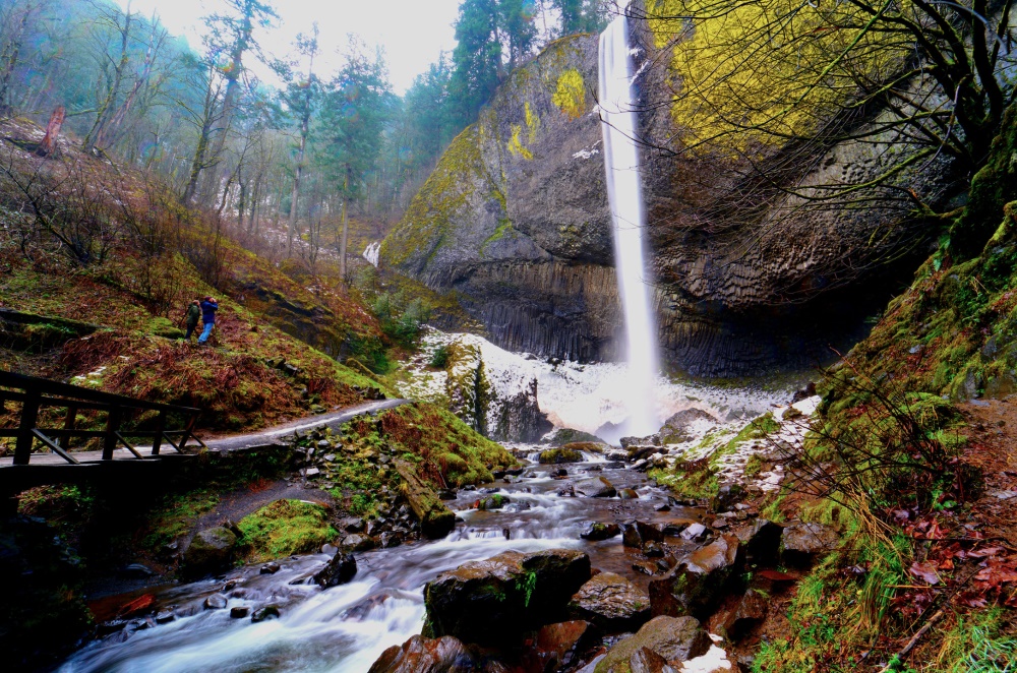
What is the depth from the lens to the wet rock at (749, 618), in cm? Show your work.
Edge pixels: (764, 592), (729, 639)
Actual size across the view ≈ 37.8 cm
Apparent size = √((764 − 729)² + (639 − 592)²) = 59 px
Focal length ≈ 430 px
Depth = focal length × actual size / apparent size = 430 × 37.8 / 59 = 275.5 cm
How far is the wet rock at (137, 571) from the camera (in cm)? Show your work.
Edge pixels: (120, 570), (154, 571)
Actual size across the view ≈ 36.8 cm
Apparent size = √((154 − 120)² + (571 − 570)²) = 34 px
Depth = focal length × actual size / apparent size = 430 × 36.8 / 34 = 465.4 cm
